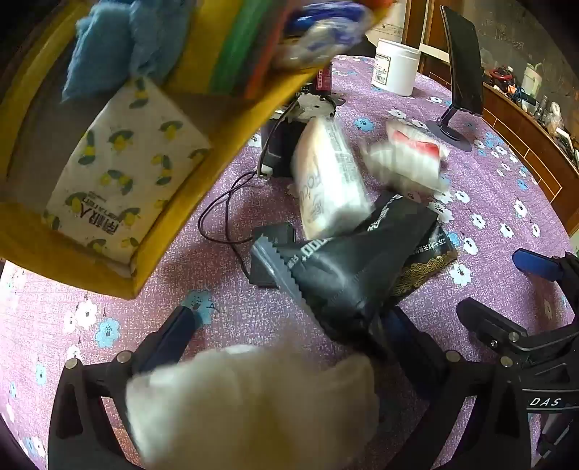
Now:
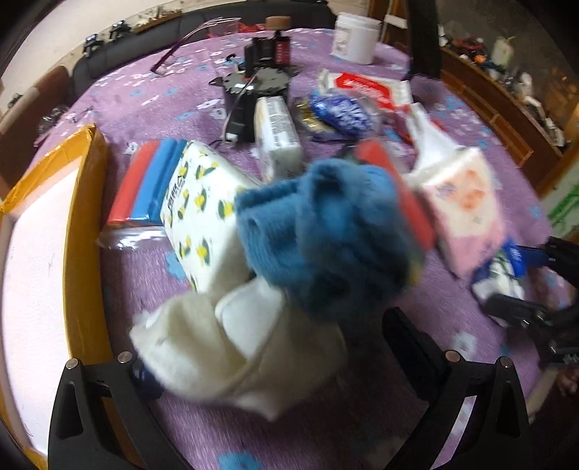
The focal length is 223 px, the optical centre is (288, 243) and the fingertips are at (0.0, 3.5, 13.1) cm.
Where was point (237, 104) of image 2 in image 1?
[275, 132]
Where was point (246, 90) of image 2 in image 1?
[286, 117]
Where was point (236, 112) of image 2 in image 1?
[273, 141]
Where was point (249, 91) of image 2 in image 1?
[289, 118]
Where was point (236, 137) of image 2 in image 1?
[271, 170]
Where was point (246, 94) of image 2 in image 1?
[286, 122]
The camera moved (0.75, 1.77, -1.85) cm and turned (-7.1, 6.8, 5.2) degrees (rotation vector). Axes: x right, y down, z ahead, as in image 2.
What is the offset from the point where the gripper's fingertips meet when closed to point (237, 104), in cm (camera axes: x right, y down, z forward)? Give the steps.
Match in image 1: (275, 132)
Lens distortion: too large to triangulate
Estimated depth ≈ 14.9 cm
Right of the camera ≈ -4.1 cm
Down from the camera ≈ -11.0 cm
From the fingertips = (right, down, depth) − fingertips = (-4.1, -11.0, 14.9) − (0.0, 3.5, 13.1) = (-4.1, -14.5, 1.8) cm
Would closing now pinch that exact spot? no
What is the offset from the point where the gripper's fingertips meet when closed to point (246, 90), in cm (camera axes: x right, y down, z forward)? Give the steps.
Match in image 1: (286, 117)
Lens distortion: too large to triangulate
Estimated depth ≈ 13.9 cm
Right of the camera ≈ -3.2 cm
Down from the camera ≈ -11.7 cm
From the fingertips = (right, down, depth) − fingertips = (-3.2, -11.7, 13.9) − (0.0, 3.5, 13.1) = (-3.2, -15.2, 0.8) cm
Would closing now pinch that exact spot? no
